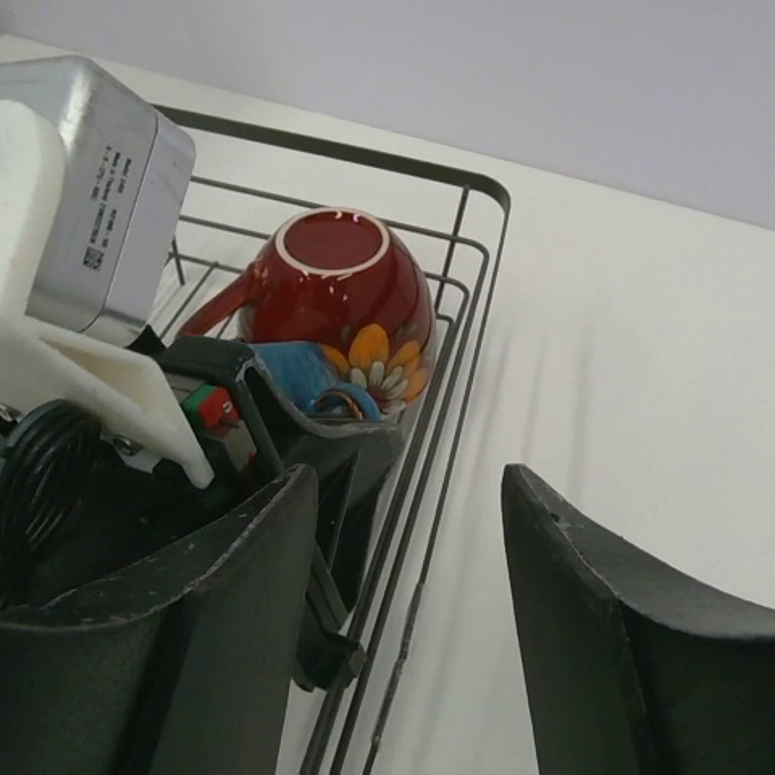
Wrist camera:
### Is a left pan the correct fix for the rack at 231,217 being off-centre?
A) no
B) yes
B) yes

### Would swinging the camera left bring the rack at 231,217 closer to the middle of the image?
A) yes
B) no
A) yes

